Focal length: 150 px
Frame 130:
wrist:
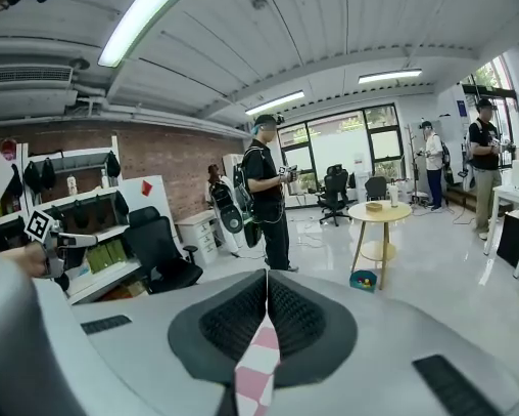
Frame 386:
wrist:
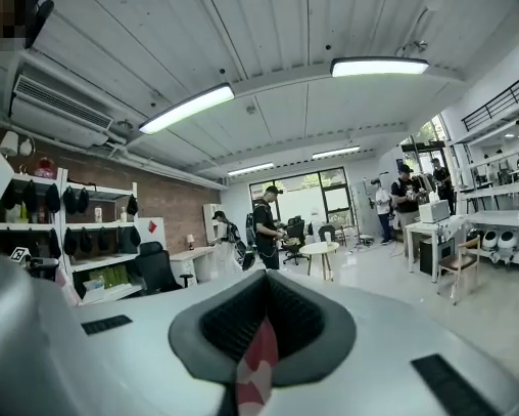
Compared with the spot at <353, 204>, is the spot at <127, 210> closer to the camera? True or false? True
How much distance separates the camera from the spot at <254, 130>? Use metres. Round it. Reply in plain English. The photo places the spot at <254, 130> at a depth of 3.0 meters.
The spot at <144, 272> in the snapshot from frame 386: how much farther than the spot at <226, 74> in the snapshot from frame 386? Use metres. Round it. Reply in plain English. The depth of the spot at <144, 272> in the snapshot from frame 386 exceeds that of the spot at <226, 74> in the snapshot from frame 386 by 0.4 meters.
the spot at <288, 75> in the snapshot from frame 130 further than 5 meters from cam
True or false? False
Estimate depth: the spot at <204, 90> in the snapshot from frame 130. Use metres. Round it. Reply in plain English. The distance from the camera to the spot at <204, 90> in the snapshot from frame 130 comes out to 2.5 meters.
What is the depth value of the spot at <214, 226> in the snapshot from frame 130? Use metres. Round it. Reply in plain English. The camera is separated from the spot at <214, 226> in the snapshot from frame 130 by 3.5 meters.
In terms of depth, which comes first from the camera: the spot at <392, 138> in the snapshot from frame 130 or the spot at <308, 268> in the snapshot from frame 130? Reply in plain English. Out of the spot at <392, 138> in the snapshot from frame 130 and the spot at <308, 268> in the snapshot from frame 130, closest to the camera is the spot at <308, 268> in the snapshot from frame 130.
